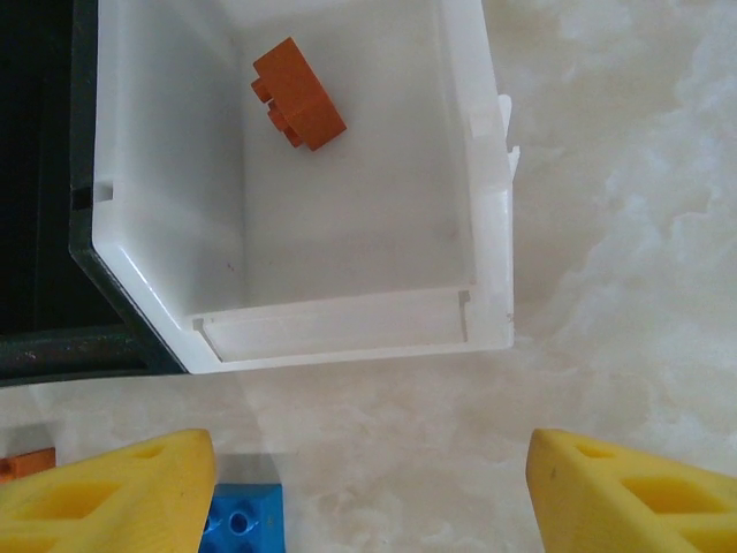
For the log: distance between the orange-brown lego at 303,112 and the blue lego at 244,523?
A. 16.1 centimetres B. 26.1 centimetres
A
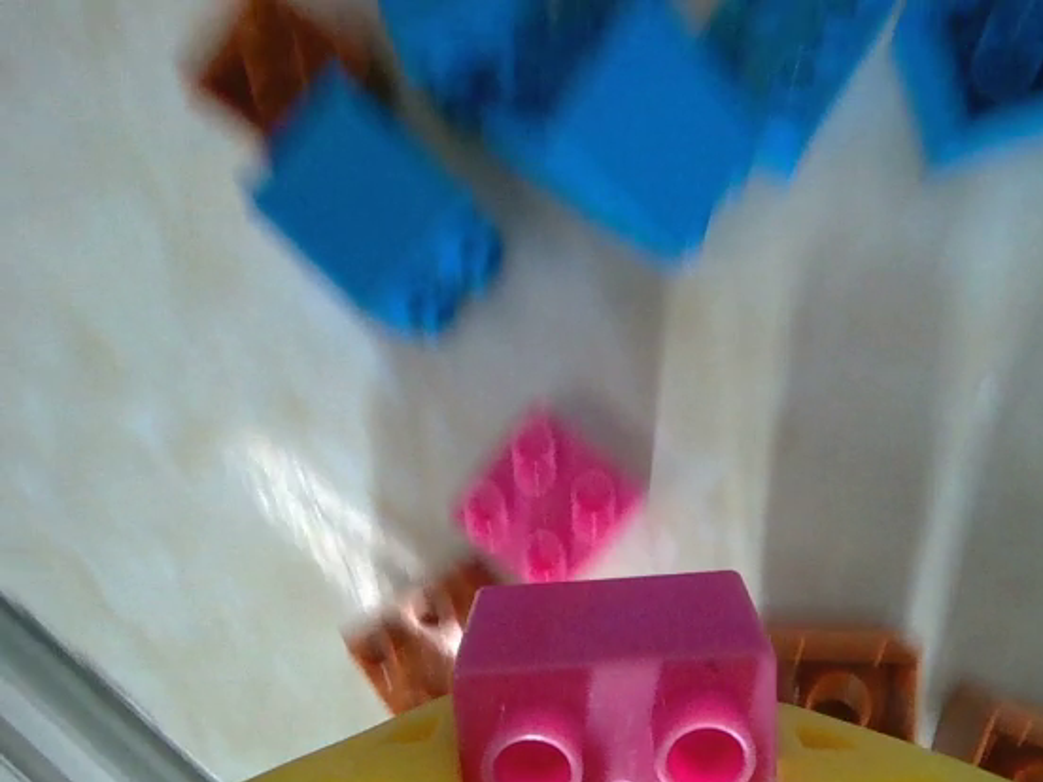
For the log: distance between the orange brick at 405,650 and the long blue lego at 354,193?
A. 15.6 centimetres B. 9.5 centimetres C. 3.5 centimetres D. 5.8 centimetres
B
